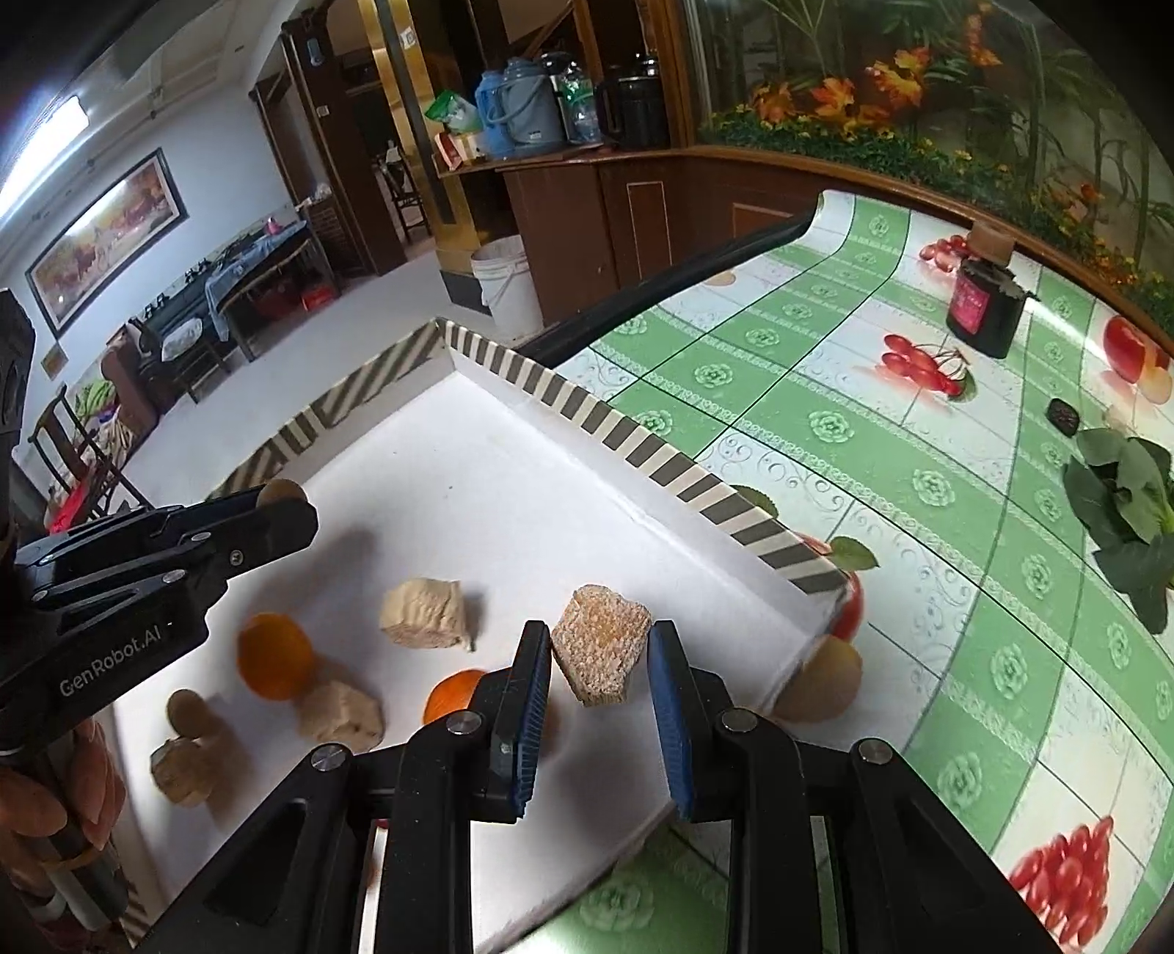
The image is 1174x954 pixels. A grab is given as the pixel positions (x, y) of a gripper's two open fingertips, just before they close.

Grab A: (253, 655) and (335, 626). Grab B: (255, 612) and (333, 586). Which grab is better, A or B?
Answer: A

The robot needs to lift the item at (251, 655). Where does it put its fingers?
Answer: [[266, 729], [317, 606]]

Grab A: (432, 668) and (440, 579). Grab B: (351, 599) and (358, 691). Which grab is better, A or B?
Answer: A

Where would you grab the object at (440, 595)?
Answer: [[376, 599], [503, 658]]

